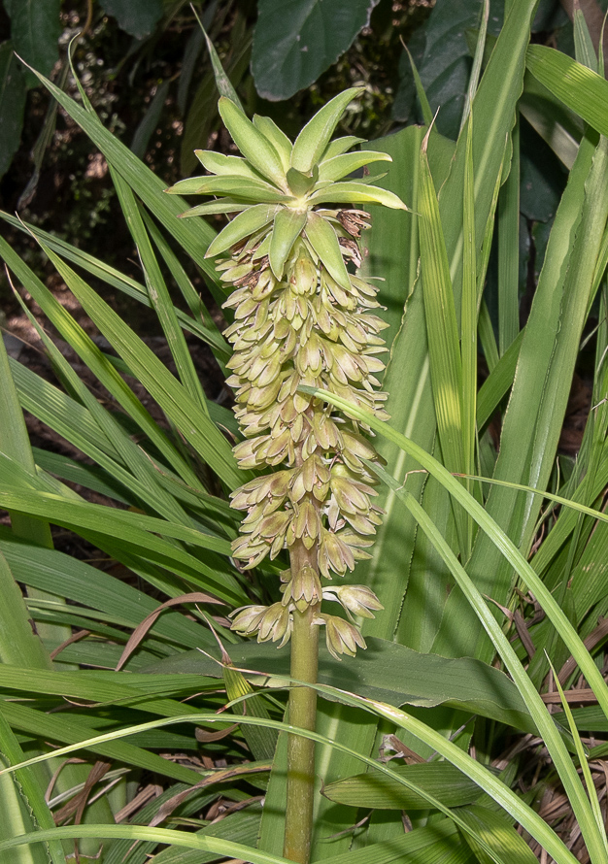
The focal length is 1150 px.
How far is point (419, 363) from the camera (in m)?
0.611
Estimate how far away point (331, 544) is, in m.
0.461
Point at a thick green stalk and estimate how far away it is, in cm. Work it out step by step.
Location: (303, 721)
Endpoints: (297, 861), (303, 544)
Size in pixels = sqrt((303 - 297)^2 + (861 - 544)^2) = 317 px
Physical size ≈ 13.1 cm
Distance = focal length * physical size / size in pixels = 1150 * 13.1 / 317 = 47.5 cm
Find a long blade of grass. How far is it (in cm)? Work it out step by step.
Location: (159, 294)
Endpoints: (115, 172), (208, 415)
Size in pixels = sqrt((208 - 115)^2 + (415 - 172)^2) = 260 px
Physical size ≈ 14.2 cm
Distance = focal length * physical size / size in pixels = 1150 * 14.2 / 260 = 62.8 cm
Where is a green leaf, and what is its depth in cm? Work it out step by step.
Location: (441, 328)
Endpoints: (426, 136), (464, 555)
Size in pixels = sqrt((464 - 426)^2 + (555 - 136)^2) = 421 px
Physical size ≈ 20.7 cm
Distance = focal length * physical size / size in pixels = 1150 * 20.7 / 421 = 56.5 cm
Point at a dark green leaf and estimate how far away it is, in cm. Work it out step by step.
Location: (385, 678)
Endpoints: (154, 666), (519, 695)
Size in pixels = sqrt((519 - 154)^2 + (695 - 666)^2) = 366 px
Physical size ≈ 16.2 cm
Distance = focal length * physical size / size in pixels = 1150 * 16.2 / 366 = 50.9 cm
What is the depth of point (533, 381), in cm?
60.2
